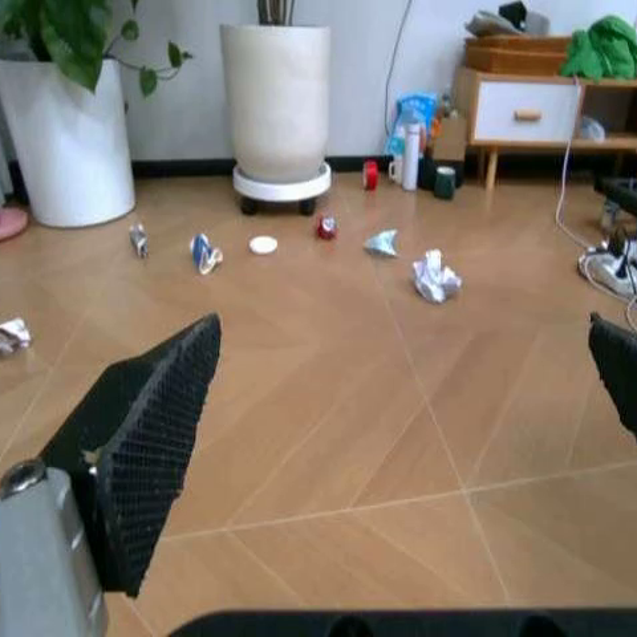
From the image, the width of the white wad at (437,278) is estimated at 10.8 centimetres.
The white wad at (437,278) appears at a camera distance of 118.3 centimetres.
